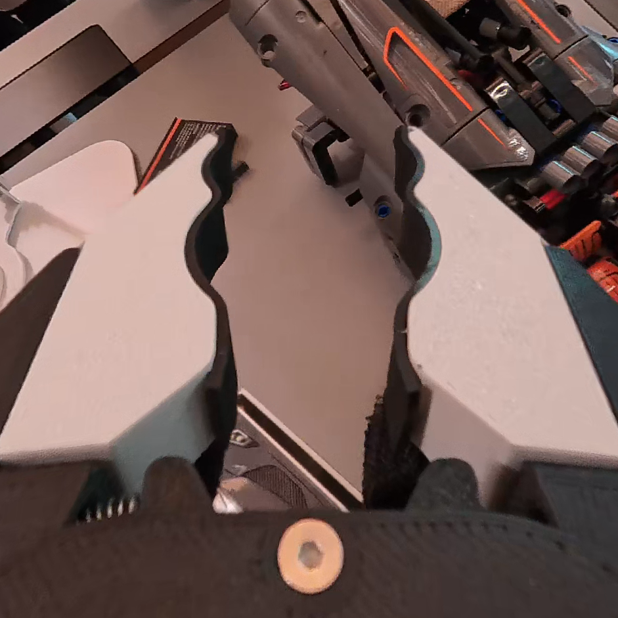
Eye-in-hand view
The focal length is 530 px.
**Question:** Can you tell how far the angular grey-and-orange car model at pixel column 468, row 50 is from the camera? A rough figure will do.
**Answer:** 15 cm

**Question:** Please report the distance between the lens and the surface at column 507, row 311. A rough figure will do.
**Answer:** 8 cm

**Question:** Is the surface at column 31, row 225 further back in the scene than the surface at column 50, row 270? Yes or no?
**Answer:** yes

